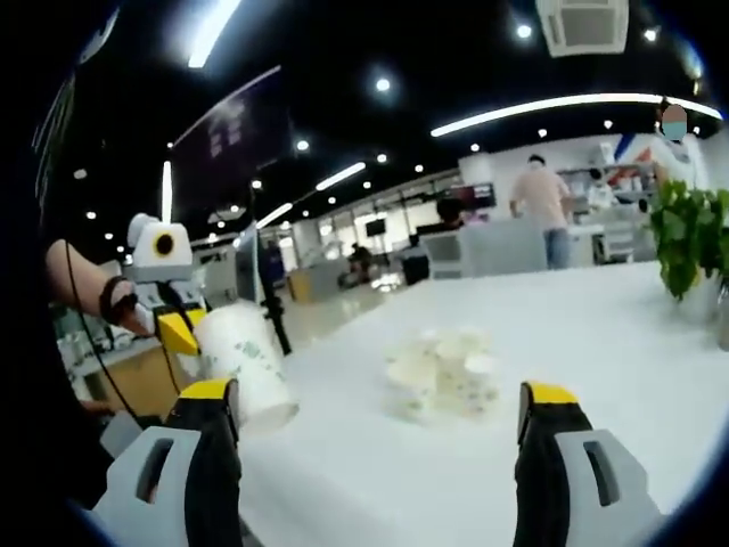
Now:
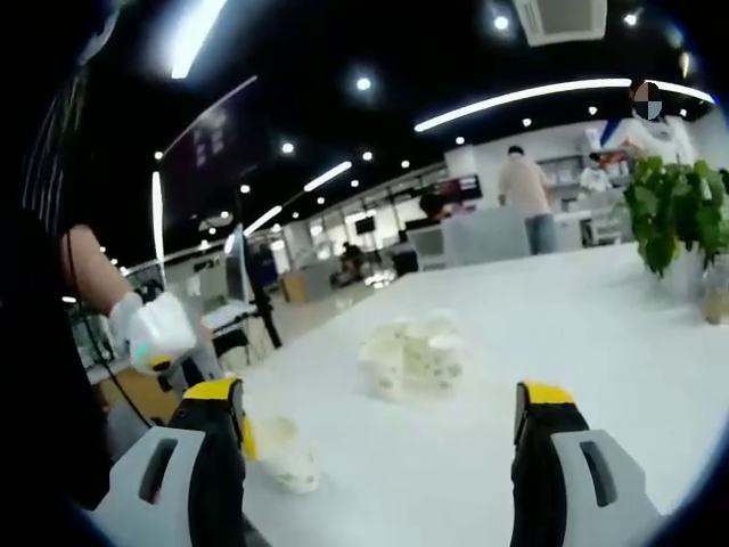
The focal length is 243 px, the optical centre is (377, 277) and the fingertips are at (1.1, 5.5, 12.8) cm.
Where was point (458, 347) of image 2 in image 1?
[497, 370]
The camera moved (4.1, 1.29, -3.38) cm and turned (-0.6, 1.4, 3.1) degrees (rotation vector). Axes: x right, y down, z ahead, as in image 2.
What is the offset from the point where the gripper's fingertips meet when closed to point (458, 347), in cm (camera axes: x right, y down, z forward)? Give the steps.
In image 1: (497, 370)
Lens distortion: too large to triangulate
Estimated depth: about 30.3 cm
Right of the camera: about 10.9 cm
Down from the camera: about 9.3 cm
Offset = (right, down, depth) - fingertips = (10.9, 9.3, 30.3) - (1.1, 5.5, 12.8) = (9.8, 3.8, 17.5) cm
If I closed now, would that point be between the fingertips? no
